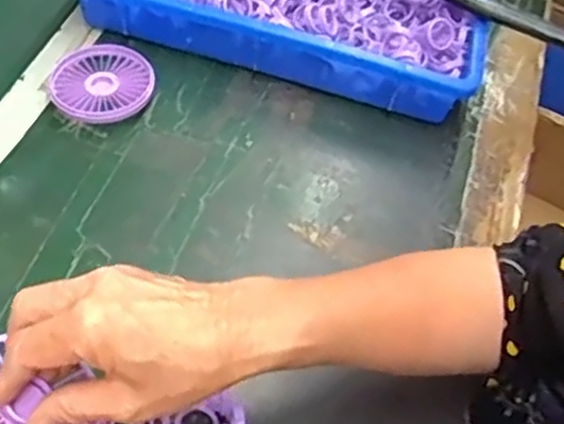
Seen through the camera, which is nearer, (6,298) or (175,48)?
(6,298)

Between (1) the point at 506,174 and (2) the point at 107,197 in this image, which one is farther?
(1) the point at 506,174

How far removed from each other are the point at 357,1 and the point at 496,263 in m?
0.32

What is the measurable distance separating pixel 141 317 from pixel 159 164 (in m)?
0.24

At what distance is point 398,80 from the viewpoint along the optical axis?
0.58m

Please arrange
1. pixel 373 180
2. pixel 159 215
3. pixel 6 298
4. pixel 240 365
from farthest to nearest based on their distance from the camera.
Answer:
pixel 373 180, pixel 159 215, pixel 6 298, pixel 240 365

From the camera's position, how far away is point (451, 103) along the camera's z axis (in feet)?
1.98

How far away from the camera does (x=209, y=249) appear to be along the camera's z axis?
1.731 ft

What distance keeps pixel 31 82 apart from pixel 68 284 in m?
0.30

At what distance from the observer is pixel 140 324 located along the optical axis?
0.34 m

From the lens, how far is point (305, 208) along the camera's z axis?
1.840ft

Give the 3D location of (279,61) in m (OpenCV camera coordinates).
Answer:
(-0.002, -0.131, 0.604)

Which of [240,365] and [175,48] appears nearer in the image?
[240,365]

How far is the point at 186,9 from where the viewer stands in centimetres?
57.7

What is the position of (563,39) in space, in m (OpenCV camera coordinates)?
(0.232, -0.144, 0.599)

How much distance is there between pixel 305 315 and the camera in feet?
1.23

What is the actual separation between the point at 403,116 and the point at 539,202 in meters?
0.52

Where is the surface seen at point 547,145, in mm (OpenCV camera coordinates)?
(422, -109, 1165)

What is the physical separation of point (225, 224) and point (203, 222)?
0.68 inches

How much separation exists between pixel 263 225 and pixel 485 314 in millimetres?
193

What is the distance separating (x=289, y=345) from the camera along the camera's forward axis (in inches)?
14.37

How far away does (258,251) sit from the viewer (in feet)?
1.75

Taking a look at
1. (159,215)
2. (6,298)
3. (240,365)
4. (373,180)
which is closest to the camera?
(240,365)
